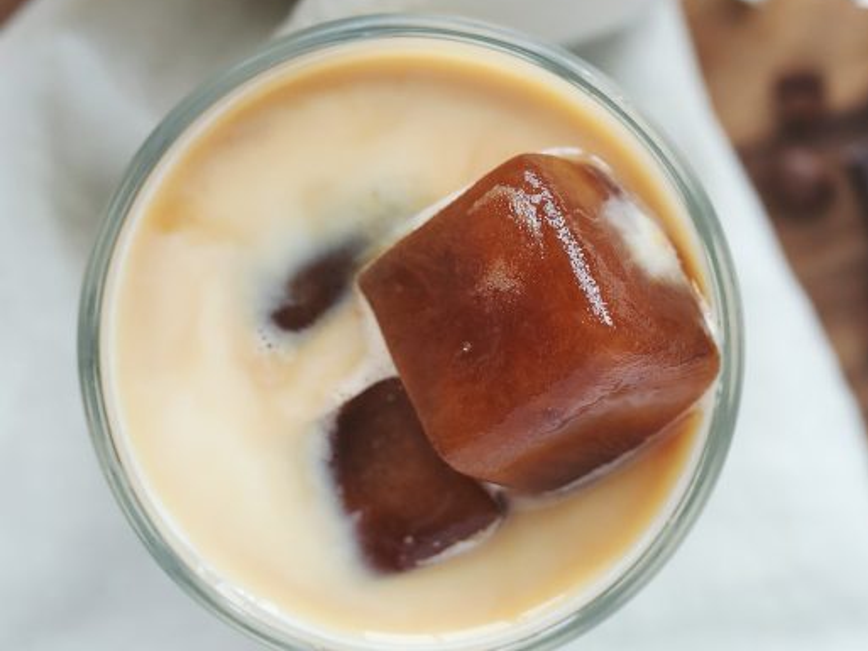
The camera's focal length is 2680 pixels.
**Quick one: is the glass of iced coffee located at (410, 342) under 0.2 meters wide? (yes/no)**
yes

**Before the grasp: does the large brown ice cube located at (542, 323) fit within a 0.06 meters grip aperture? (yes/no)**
yes

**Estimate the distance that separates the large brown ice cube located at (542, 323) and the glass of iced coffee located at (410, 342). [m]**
0.017 meters

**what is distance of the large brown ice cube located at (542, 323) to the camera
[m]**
0.303 meters

